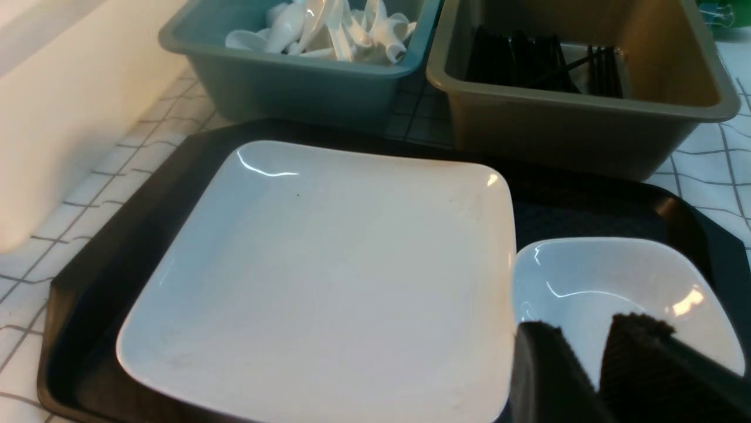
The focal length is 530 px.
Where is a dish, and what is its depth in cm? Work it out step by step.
Position in the image: (321, 309)
Edges: (156, 269), (510, 308)
Apparent span = sqrt((510 - 156)^2 + (308 - 269)^2) = 356 px
Actual span: about 24.6 cm
Depth = focal length * actual span / apparent span = 530 * 24.6 / 356 = 36.6 cm
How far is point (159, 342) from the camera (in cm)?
34.3
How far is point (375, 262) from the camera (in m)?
0.401
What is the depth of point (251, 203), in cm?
44.2
